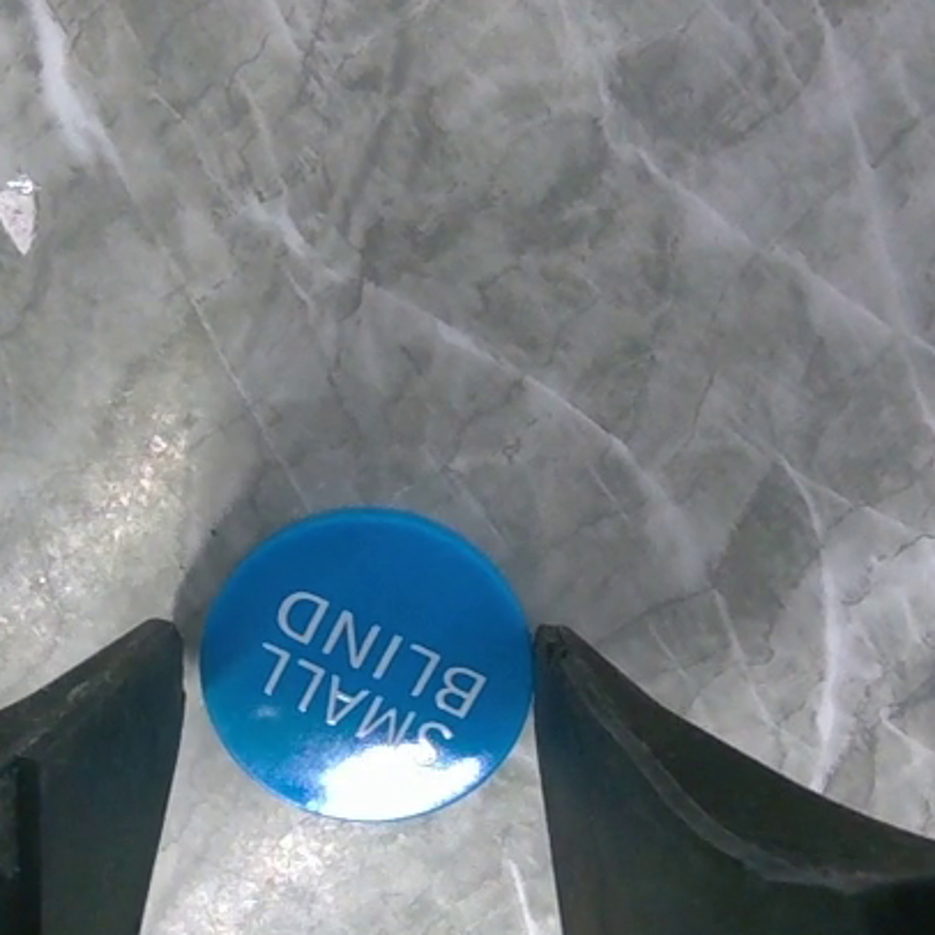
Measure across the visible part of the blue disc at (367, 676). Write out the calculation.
Actual size ~ 4.4 cm
Edge pixels: (367, 510), (367, 818)
Size in pixels = 818 - 510 = 308 px
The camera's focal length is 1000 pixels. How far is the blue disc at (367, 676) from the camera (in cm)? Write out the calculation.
Depth = focal length * actual size / size in pixels = 1000 * 4.4 / 308 = 14.3 cm
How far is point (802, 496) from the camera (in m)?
0.14
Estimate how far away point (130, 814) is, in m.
0.12
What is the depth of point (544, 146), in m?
0.13
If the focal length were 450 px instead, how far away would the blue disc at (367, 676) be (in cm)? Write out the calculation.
Depth = focal length * actual size / size in pixels = 450 * 4.4 / 308 = 6.4 cm
